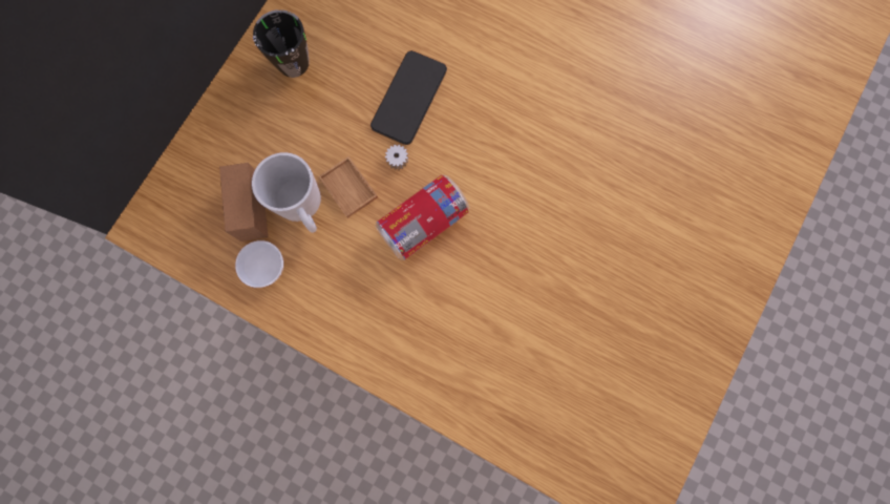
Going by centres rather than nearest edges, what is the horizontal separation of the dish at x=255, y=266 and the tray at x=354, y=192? about 16.7 centimeters
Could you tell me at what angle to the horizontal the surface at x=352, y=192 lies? about 0°
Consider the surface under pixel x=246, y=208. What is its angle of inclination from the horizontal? about 1°
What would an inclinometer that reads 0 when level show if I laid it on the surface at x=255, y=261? about 0°
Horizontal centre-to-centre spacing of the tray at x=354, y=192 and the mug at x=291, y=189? about 7.6 centimeters
